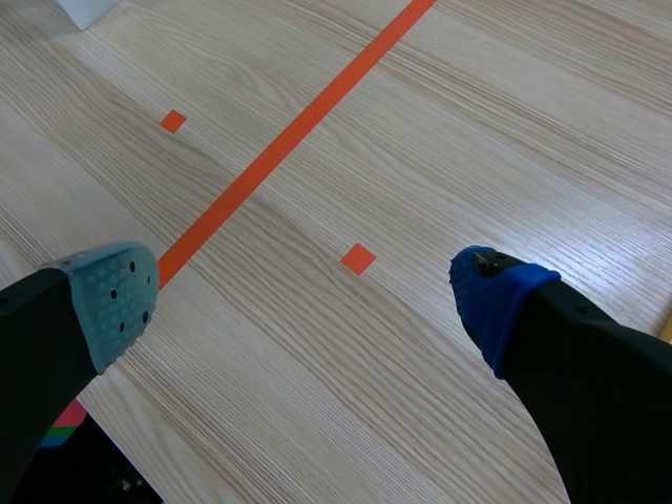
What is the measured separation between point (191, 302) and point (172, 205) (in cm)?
8.9

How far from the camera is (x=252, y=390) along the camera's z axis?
0.291 m

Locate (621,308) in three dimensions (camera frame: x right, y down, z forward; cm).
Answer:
(19.7, 4.1, 28.7)

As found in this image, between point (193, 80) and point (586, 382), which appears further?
point (193, 80)

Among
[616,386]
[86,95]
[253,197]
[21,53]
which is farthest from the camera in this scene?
[21,53]

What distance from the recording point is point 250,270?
1.056 feet

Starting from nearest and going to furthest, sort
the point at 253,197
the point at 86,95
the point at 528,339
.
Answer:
the point at 528,339
the point at 253,197
the point at 86,95

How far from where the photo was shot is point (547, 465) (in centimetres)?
25.9

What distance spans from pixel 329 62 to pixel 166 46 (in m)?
0.170

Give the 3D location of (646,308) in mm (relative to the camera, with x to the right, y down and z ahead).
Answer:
(214, 41, 285)

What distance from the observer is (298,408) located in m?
0.284

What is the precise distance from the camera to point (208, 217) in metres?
0.341

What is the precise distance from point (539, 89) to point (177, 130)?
12.74 inches

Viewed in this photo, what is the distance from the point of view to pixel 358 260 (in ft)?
1.039

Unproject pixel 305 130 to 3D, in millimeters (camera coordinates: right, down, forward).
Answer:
(-33, -105, 361)

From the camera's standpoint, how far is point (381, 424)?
0.906 ft

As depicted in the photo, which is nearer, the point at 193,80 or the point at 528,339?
the point at 528,339

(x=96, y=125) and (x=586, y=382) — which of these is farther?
(x=96, y=125)

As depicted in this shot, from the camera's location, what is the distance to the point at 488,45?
0.375 m

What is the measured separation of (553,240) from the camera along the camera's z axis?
12.12 inches

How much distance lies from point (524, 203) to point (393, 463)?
8.44 inches

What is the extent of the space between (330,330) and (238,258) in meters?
0.093

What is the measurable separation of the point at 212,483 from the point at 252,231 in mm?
183
